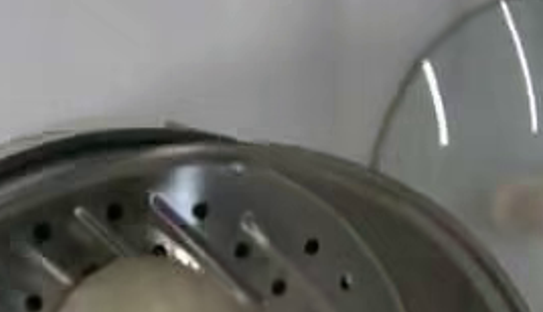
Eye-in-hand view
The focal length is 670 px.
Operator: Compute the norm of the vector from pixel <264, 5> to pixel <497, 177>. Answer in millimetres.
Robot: My estimate is 220 millimetres.
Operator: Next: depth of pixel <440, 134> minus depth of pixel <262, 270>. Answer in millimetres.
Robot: About 219 millimetres further away.
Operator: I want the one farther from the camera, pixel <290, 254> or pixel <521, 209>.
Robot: Pixel <521, 209> lies farther out.
